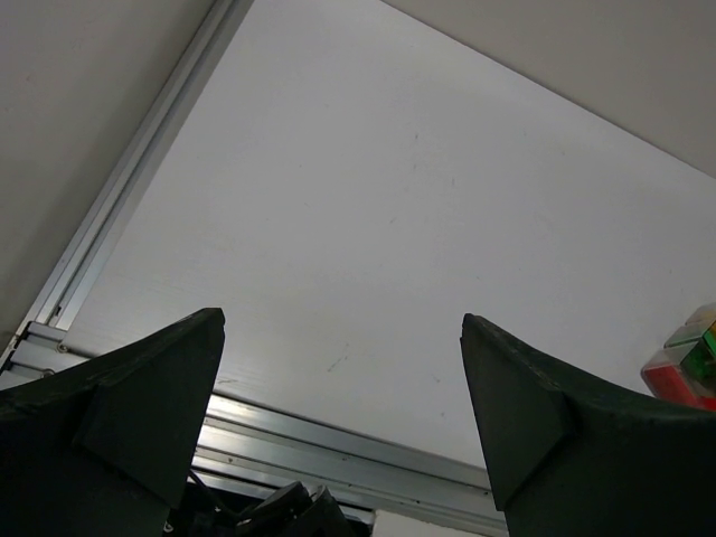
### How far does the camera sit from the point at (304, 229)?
About 0.540 metres.

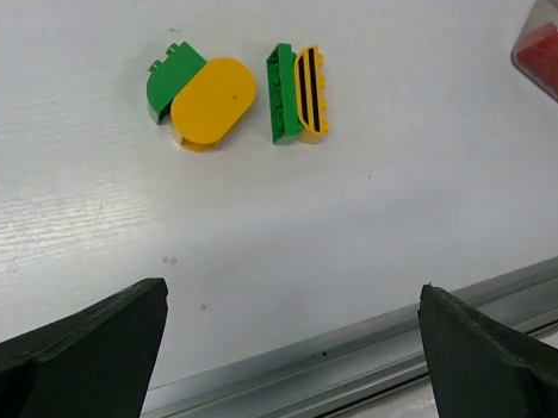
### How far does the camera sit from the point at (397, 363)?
About 0.374 metres.

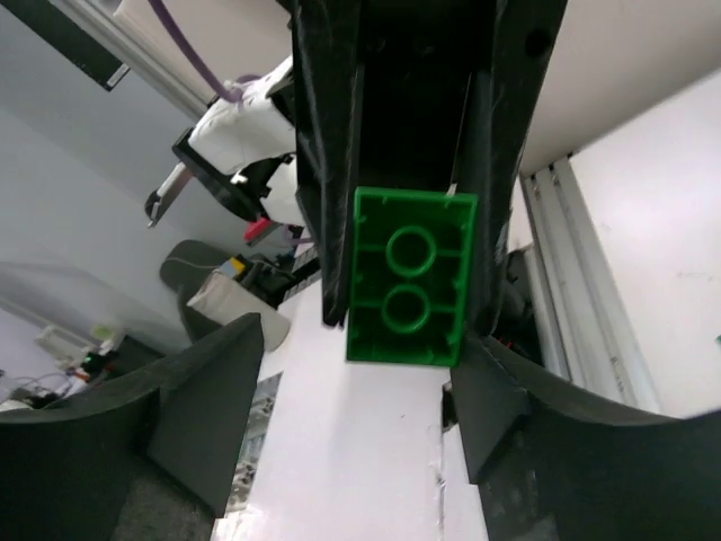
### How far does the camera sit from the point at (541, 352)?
About 0.465 metres.

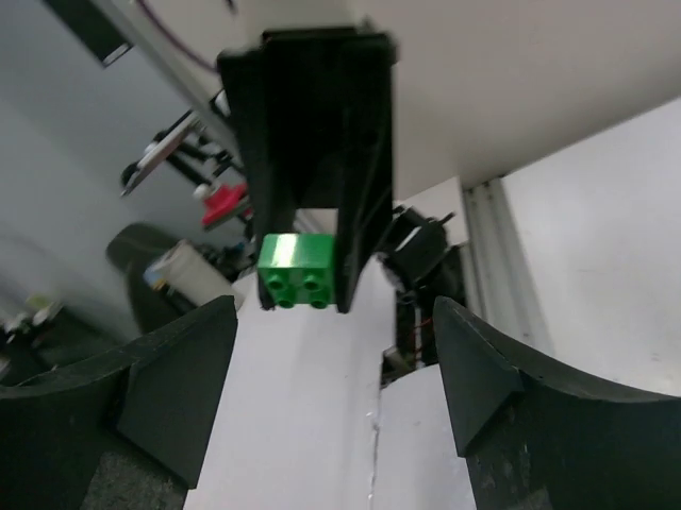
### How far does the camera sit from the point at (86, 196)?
About 2.534 metres.

